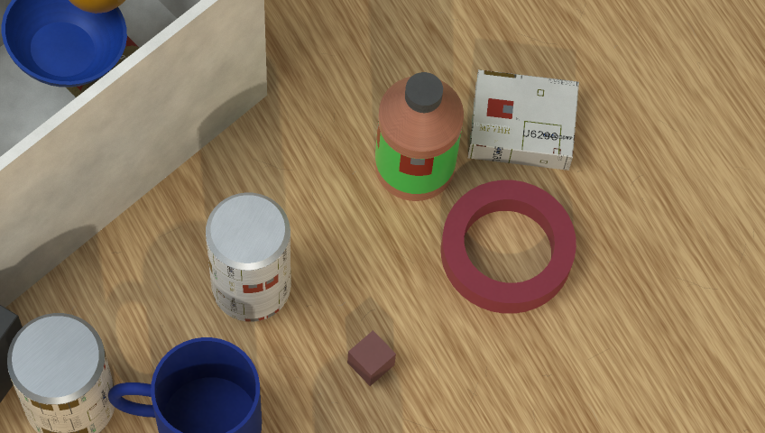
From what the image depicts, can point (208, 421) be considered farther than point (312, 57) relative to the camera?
No

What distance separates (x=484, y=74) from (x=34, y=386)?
0.483m

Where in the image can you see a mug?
[198,390]

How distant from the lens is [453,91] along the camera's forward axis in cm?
162.2

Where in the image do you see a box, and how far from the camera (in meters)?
[523, 120], 1.696 meters

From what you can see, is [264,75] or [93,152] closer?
[93,152]

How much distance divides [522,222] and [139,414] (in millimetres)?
365

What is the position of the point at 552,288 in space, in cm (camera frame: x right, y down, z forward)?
(14.1, 5.9, 163.9)

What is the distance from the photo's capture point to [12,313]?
1535mm

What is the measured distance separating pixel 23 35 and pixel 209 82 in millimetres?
159

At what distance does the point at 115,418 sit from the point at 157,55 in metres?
0.306

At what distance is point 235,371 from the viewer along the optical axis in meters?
1.585

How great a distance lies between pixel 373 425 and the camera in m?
1.611

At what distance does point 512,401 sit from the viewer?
1.624 metres

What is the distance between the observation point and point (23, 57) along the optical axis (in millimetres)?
1613

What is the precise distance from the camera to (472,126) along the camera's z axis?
5.553 ft

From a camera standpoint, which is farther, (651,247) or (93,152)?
(651,247)

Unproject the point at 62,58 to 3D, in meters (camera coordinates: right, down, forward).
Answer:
(-0.263, -0.130, 1.627)

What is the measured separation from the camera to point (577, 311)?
165.8cm
